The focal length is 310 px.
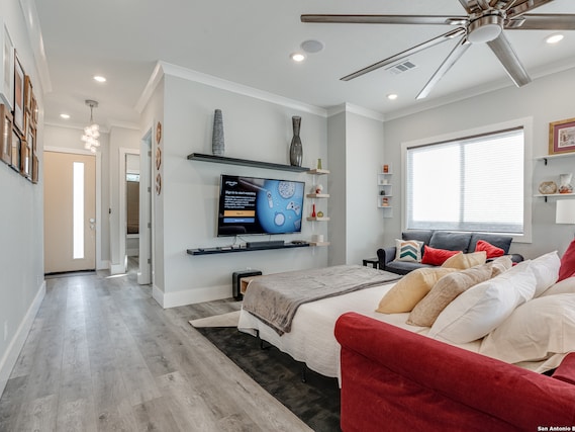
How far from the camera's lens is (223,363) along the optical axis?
2450 mm

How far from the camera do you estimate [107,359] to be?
257cm

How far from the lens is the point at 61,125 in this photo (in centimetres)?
628

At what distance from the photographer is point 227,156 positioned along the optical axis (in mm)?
4429

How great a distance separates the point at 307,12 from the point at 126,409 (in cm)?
334

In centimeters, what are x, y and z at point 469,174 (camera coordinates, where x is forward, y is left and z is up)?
(462, -276, 63)

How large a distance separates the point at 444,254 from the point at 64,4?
192 inches

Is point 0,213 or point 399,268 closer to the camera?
point 0,213

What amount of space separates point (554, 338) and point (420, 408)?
1.70ft

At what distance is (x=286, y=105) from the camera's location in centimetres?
501

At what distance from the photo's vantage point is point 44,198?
20.1 feet

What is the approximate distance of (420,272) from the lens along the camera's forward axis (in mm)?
1930

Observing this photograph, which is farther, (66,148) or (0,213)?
(66,148)

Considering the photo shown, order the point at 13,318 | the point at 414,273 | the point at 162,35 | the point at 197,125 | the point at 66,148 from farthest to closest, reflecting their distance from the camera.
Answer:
the point at 66,148, the point at 197,125, the point at 162,35, the point at 13,318, the point at 414,273

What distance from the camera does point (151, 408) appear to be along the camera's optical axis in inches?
75.4

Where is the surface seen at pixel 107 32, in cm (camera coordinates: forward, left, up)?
(322, 180, 183)

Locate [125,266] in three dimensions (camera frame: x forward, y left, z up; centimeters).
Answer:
(633, 319, -100)

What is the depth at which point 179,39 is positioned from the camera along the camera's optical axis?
11.0 ft

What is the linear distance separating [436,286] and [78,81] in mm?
5067

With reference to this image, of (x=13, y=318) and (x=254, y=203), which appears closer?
(x=13, y=318)

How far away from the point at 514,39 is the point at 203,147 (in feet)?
12.4

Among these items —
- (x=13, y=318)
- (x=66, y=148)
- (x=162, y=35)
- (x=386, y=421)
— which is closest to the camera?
(x=386, y=421)

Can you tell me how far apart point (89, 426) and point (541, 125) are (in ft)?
17.2
